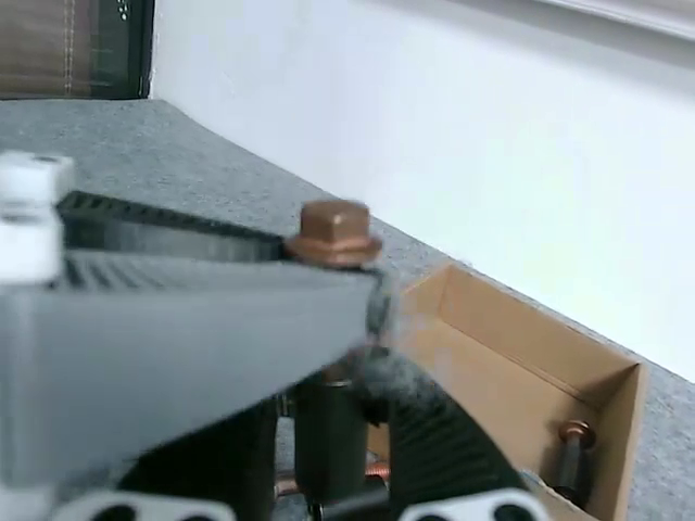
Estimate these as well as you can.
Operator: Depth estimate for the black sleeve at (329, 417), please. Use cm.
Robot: Looks like 11.4 centimetres.
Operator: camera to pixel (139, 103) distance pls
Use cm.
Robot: It's roughly 68.6 centimetres from the lens.
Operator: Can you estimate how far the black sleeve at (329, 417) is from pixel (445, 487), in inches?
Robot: 1.6 inches
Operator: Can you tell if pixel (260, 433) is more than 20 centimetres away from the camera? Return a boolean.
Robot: false
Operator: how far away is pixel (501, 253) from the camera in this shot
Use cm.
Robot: About 48.0 centimetres.
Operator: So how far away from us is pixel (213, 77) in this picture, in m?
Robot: Approximately 0.634 metres.
